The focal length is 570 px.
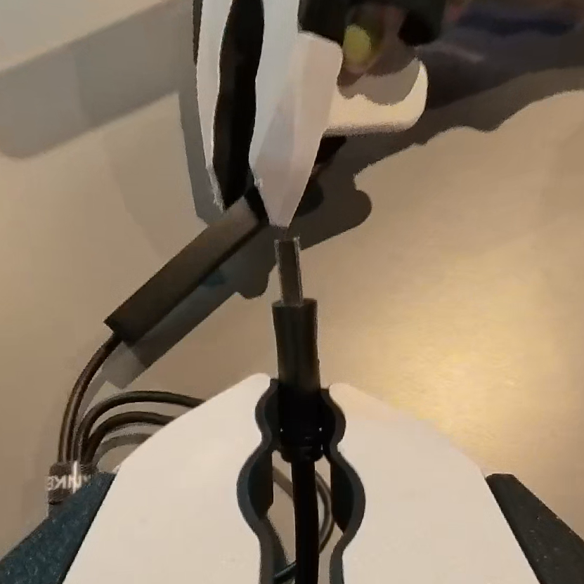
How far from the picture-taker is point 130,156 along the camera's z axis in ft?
0.862

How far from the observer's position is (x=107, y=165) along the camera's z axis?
0.853ft

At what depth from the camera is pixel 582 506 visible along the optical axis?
0.639 ft

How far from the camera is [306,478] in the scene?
124mm

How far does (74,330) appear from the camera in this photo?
0.737 ft

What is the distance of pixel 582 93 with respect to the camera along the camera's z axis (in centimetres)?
28.3

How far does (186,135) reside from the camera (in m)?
0.268

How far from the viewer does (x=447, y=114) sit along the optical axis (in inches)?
10.89
